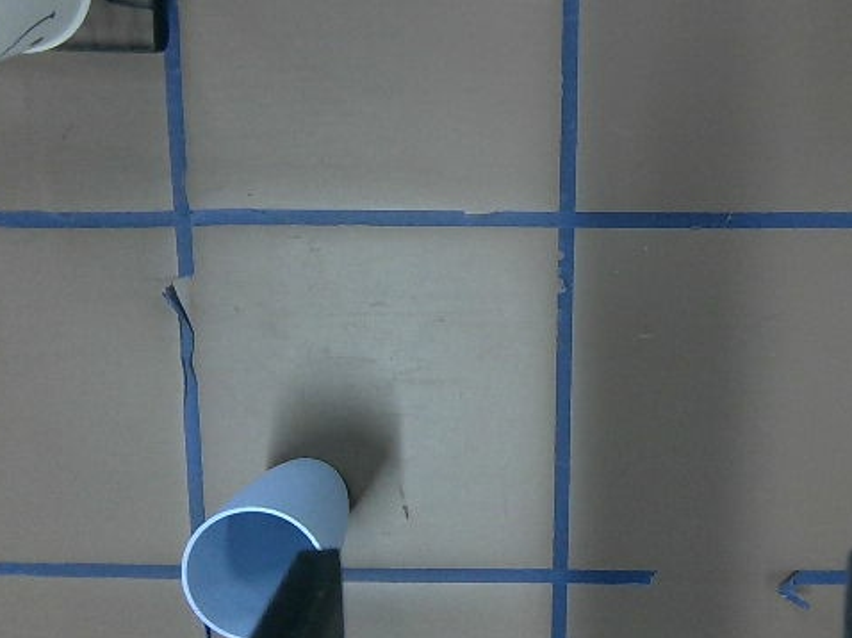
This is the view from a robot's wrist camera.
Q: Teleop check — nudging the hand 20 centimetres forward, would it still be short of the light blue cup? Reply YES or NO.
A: YES.
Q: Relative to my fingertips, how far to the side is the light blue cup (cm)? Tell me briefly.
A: Approximately 18.6 centimetres to the left.
